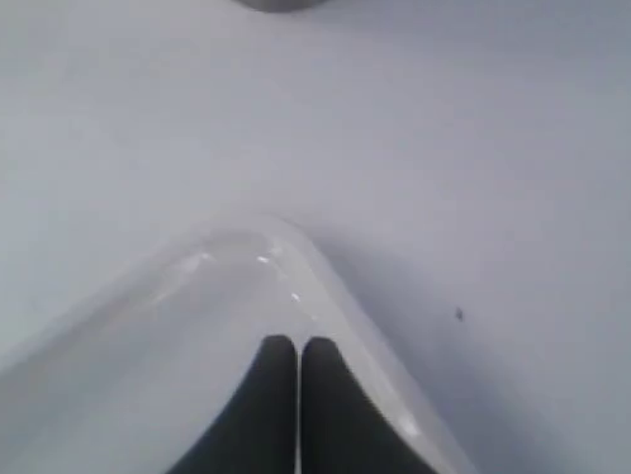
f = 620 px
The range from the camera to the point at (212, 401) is 7 inches.
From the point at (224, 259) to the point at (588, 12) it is 6 inches.
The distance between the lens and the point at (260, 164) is 8 inches.
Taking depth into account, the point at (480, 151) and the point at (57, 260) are 6 inches apart.
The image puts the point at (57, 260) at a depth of 8 inches.
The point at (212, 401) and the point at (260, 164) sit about 3 inches from each other.
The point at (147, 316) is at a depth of 8 inches.
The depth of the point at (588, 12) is 9 inches.
